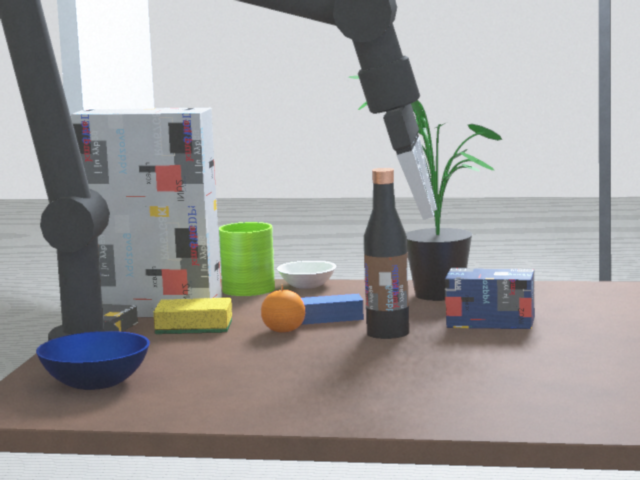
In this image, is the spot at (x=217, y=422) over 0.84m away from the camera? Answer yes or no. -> yes
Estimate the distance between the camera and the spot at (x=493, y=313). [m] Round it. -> 2.2
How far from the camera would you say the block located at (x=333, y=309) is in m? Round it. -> 2.3
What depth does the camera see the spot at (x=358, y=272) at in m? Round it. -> 5.5
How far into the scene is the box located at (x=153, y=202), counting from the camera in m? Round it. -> 2.3
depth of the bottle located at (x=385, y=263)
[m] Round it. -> 2.2
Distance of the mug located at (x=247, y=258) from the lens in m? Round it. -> 2.4
